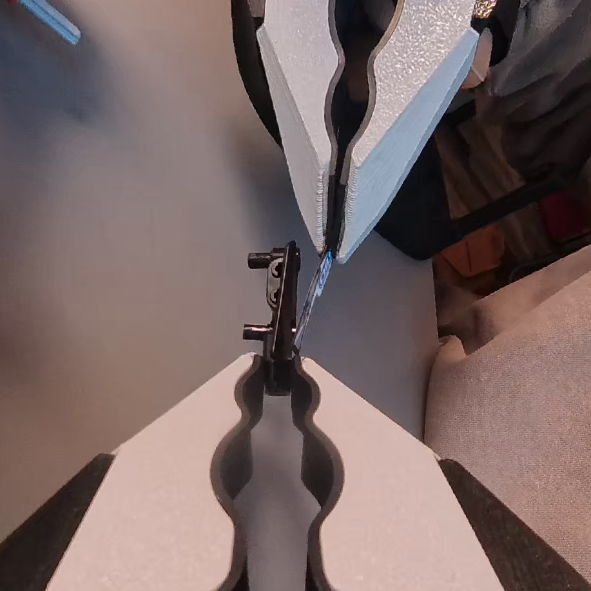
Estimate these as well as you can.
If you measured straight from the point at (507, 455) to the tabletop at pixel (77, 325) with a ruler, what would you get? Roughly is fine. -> The tabletop at pixel (77, 325) lies at a distance from the point at (507, 455) of about 0.20 m.
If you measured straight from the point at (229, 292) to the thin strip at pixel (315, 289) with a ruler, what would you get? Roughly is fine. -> The thin strip at pixel (315, 289) lies at a distance from the point at (229, 292) of about 0.04 m.
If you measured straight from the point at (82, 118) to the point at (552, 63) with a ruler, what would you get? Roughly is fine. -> The point at (552, 63) lies at a distance from the point at (82, 118) of about 0.27 m.
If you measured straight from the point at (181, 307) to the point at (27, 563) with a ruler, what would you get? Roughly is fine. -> The point at (27, 563) lies at a distance from the point at (181, 307) of about 0.11 m.
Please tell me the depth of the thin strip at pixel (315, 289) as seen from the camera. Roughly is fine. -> In camera coordinates, the thin strip at pixel (315, 289) has a depth of 0.16 m.
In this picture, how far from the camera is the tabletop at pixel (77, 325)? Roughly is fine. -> The tabletop at pixel (77, 325) appears at a camera distance of 0.14 m.
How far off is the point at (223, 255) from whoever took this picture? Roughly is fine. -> From the lens, the point at (223, 255) is about 0.19 m away.
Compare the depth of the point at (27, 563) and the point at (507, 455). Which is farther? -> Given the point at (27, 563) and the point at (507, 455), the farther one from the lens is the point at (507, 455).
